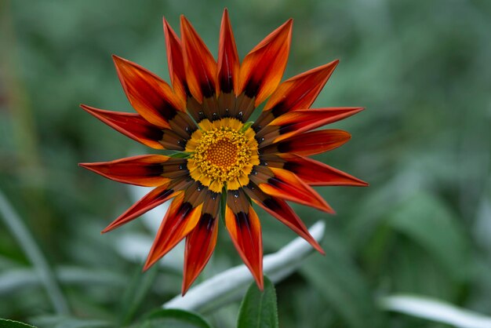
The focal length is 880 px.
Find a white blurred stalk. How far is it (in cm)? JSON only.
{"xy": [244, 278], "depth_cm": 26.4}
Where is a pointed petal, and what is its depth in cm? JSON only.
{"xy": [303, 122], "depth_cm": 23.3}
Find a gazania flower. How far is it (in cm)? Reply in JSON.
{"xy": [224, 143], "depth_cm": 25.3}
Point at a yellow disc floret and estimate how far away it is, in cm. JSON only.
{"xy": [222, 154], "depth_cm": 25.2}
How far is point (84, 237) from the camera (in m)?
0.393
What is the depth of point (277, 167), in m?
0.242
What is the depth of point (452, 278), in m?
0.335
